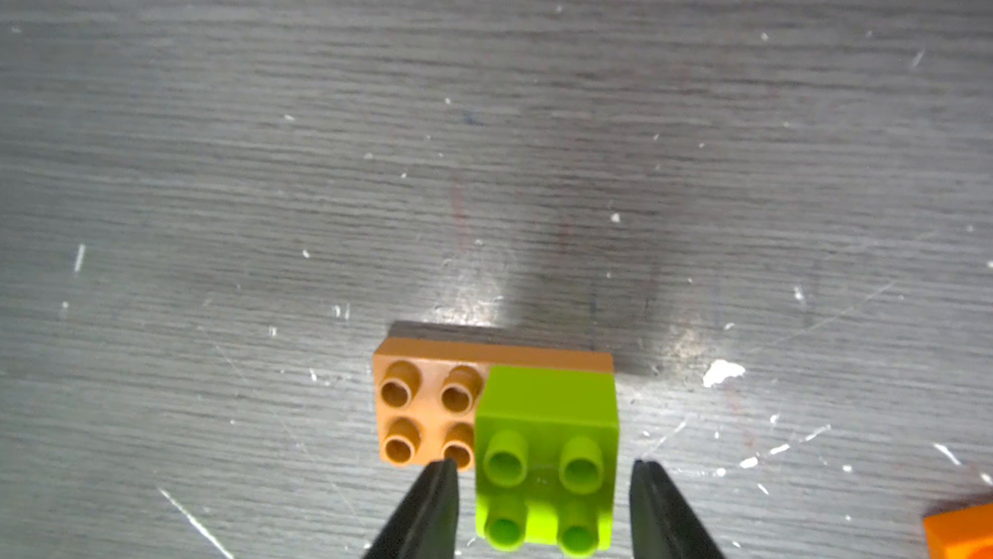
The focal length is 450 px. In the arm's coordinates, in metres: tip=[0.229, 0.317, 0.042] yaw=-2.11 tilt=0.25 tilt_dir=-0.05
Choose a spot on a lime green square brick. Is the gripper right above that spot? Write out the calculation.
Lime green square brick: at (545, 461)
Going straight down, the gripper lands at: (561, 481)
Gap right in the picture ~ -0.003 m
Gap up in the picture ~ 0.005 m
Picture right, in the arm's axes = (cos(yaw), sin(yaw)) = (cos(-2.11), sin(-2.11)) = (-0.513, -0.858)
Picture up, in the arm's axes = (-sin(yaw), cos(yaw)) = (0.858, -0.513)
Move = gap right * picture right + gap up * picture up = -0.003 * (-0.513, -0.858) + 0.005 * (0.858, -0.513) = (0.006, 0.000) m
New position = tip + move = (0.229, 0.317) + (0.006, 0.000) = (0.235, 0.317) m
Length of the move = sqrt(0.006**2 + 0.000**2) = 0.006 m
Lined up (within 0.02 m)? 0.006 < 0.02, so yes
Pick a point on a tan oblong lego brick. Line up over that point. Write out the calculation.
Tan oblong lego brick: at (424, 412)
Going straight down, the gripper lands at: (561, 481)
Gap right in the picture ~ -0.037 m
Gap up in the picture ~ 0.000 m
Picture right, in the arm's axes = (cos(yaw), sin(yaw)) = (cos(-2.11), sin(-2.11)) = (-0.513, -0.858)
Picture up, in the arm's axes = (-sin(yaw), cos(yaw)) = (0.858, -0.513)
Move = gap right * picture right + gap up * picture up = -0.037 * (-0.513, -0.858) + 0.000 * (0.858, -0.513) = (0.019, 0.032) m
New position = tip + move = (0.229, 0.317) + (0.019, 0.032) = (0.248, 0.349) m
Length of the move = sqrt(0.019**2 + 0.032**2) = 0.037 m
Lined up to begin with (within 0.02 m)? 0.037 >= 0.02, so no
